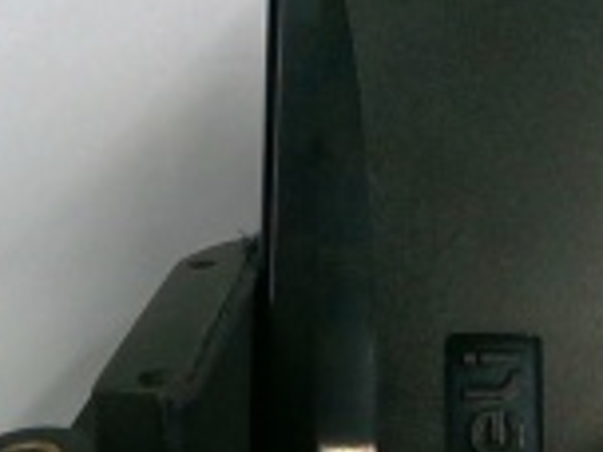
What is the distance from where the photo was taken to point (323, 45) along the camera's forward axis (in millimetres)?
88

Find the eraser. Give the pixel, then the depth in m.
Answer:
(485, 172), 0.083 m

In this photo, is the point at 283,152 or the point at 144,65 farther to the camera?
the point at 144,65

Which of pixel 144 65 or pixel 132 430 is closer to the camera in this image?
pixel 132 430

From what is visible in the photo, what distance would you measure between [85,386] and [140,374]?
0.079m

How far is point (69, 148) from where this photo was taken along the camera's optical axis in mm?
158

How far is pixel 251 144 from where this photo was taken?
0.156 meters

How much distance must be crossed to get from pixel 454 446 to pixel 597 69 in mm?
40

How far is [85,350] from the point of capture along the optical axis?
5.72 inches

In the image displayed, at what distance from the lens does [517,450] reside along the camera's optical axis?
0.251 ft

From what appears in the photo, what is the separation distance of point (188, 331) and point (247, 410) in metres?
0.010

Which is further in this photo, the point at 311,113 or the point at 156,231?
the point at 156,231

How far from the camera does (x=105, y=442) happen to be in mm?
67

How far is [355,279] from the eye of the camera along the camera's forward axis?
82 millimetres

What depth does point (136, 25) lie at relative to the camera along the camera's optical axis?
6.52 inches

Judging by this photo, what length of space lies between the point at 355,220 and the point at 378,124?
1.0 centimetres

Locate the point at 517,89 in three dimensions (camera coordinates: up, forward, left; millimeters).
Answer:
(14, 85, -22)

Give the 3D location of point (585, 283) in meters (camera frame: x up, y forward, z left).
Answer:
(-0.005, 0.080, -0.027)
